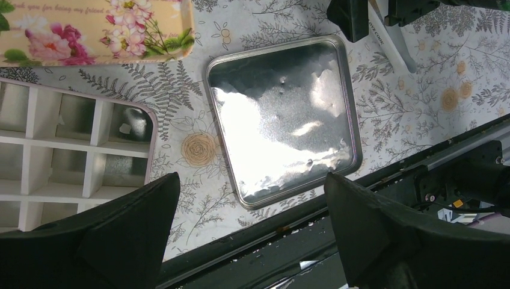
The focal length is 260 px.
Looking at this photo directly, which side of the picture is the floral tray at [70, 32] on, left or right?
left
Does dragging the floral tray at [70, 32] leftward take it away from the middle of the image?
yes
